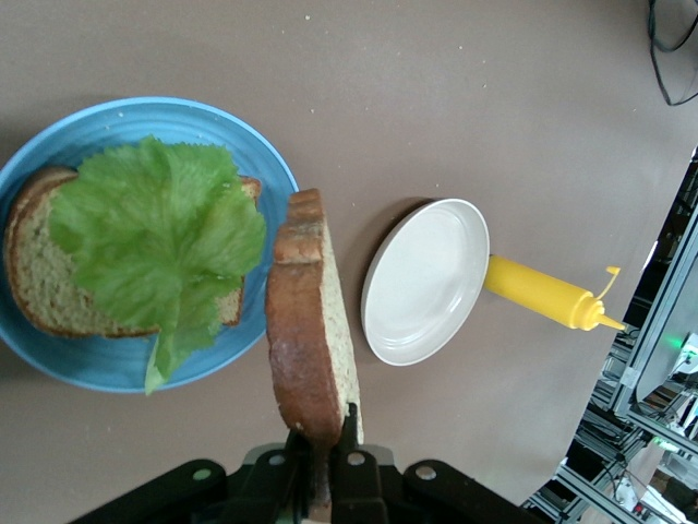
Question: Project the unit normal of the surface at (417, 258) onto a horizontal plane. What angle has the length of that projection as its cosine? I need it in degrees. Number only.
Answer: 89

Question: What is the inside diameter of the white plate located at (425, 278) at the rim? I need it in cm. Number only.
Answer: 19.1

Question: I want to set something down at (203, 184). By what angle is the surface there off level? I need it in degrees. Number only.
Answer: 7

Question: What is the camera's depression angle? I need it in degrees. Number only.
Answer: 45

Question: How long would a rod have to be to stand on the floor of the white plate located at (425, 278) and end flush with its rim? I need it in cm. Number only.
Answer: 2.0

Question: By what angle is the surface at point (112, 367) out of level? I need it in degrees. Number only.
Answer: 33

